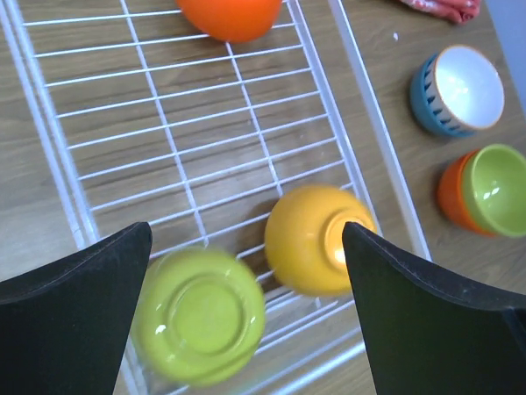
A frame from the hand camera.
Prompt: Moving sideways at a steady speed, the yellow-green bowl seen at (500, 182) would exit the picture quickest by heading which way, left or right?
(1) left
(2) right
Response: (2)

Prompt: Which way should the camera pan to bring the white bowl seen at (463, 82) to the centre of the view, left or right?
(1) left
(2) right
Response: (2)

Prompt: Suppose you trimmed away the left half of the picture. Would most of the blue bowl seen at (424, 114) remain?
(1) no
(2) yes
Response: (2)

